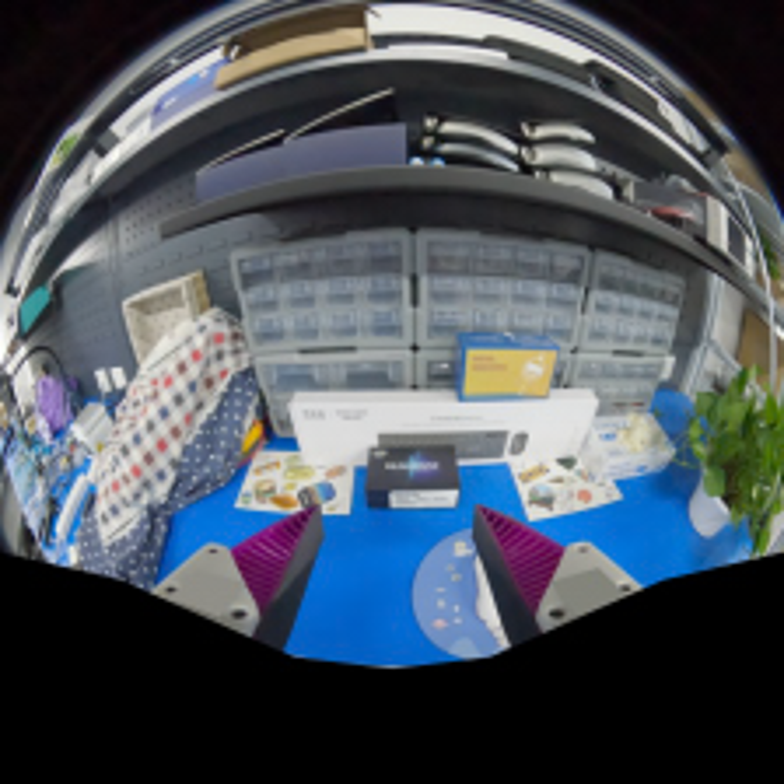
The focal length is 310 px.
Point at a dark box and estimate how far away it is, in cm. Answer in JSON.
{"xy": [397, 477], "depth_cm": 45.1}
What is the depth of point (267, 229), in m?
0.521
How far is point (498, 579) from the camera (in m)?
0.096
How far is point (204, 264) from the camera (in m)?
0.555
